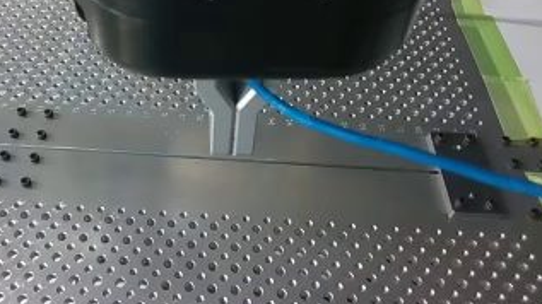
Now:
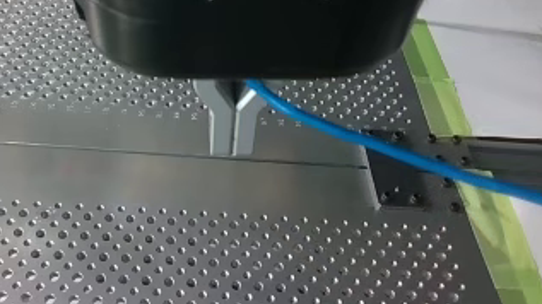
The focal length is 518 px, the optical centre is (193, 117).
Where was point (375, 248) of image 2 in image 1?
[450, 257]
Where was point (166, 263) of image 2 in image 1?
[231, 271]
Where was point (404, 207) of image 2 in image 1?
[479, 214]
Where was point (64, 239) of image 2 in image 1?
[128, 245]
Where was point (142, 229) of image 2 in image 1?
[206, 236]
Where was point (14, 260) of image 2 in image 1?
[80, 265]
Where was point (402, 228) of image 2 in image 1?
[478, 236]
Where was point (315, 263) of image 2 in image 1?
[387, 273]
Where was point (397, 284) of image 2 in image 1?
[475, 295]
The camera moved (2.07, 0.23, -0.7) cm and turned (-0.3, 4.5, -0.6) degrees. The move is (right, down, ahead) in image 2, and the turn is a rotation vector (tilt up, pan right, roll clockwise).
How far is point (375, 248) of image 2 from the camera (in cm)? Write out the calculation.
Same point in image 1: (450, 257)
Lens distortion: small
Without the rotation = (450, 257) rotated by (0.3, -4.5, 0.6) degrees = (399, 252)
Shift in x = 399 - 375 = 24 px
Pixels from centre = 399 - 193 = 206 px
Depth = (focal length * move right - pixels from centre * move ahead) / shift = (518 * 2.07 - 206 * (-0.7)) / 24 = (1072.26 - (-144.2)) / 24 = 1216.46 / 24 = 50.7 cm
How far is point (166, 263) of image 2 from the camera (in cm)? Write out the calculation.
Same point in image 1: (231, 271)
Lens distortion: small
Without the rotation = (231, 271) rotated by (0.3, -4.5, 0.6) degrees = (189, 268)
Shift in x = 189 - 166 = 23 px
Pixels from centre = 189 - 193 = -4 px
Depth = (focal length * move right - pixels from centre * move ahead) / shift = (518 * 2.07 - (-4) * (-0.7)) / 23 = (1072.26 - 2.8) / 23 = 1069.46 / 23 = 46.5 cm
